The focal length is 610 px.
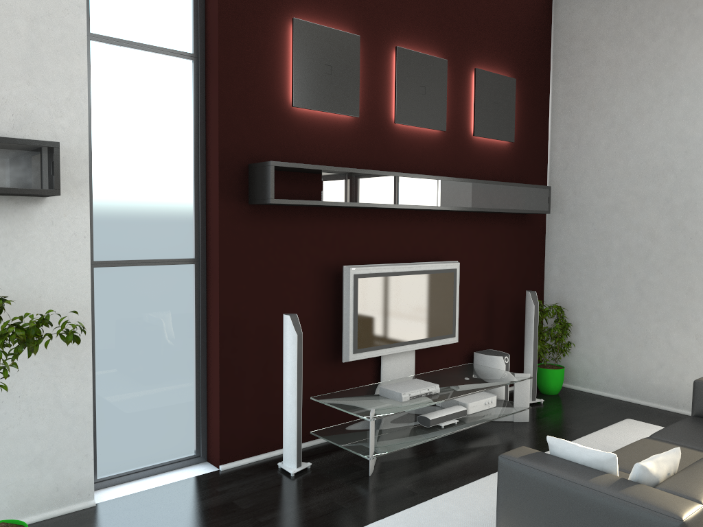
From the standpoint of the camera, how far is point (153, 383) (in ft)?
14.4

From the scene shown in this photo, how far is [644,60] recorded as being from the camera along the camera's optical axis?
245 inches

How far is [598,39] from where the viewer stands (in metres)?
6.60

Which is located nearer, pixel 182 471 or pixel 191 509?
pixel 191 509

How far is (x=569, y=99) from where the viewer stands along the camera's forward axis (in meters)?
6.88

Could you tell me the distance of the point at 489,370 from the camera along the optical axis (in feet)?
19.6

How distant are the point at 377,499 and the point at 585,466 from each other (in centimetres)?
158

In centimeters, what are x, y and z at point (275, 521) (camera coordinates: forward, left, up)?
(375, 47, -159)

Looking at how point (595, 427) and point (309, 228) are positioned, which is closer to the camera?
point (309, 228)

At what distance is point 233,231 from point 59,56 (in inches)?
62.3

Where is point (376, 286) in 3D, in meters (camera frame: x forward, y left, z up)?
(5.20, -0.21, -0.20)

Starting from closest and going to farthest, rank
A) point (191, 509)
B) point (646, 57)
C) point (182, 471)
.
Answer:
point (191, 509) → point (182, 471) → point (646, 57)

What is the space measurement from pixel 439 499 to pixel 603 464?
4.64 feet

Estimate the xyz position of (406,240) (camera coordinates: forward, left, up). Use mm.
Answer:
(5684, -516, 215)

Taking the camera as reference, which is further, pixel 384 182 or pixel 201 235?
pixel 384 182

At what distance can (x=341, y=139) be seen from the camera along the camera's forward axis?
512cm

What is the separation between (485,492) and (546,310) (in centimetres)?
286

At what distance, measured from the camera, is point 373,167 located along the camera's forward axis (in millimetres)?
5370

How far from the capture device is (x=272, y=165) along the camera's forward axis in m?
4.34

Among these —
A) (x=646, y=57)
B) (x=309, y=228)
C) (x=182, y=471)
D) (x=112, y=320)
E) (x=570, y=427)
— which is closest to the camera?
(x=112, y=320)

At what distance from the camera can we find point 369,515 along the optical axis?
3.84 metres

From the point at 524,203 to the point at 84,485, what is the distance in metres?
4.74

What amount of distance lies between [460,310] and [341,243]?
67.9 inches
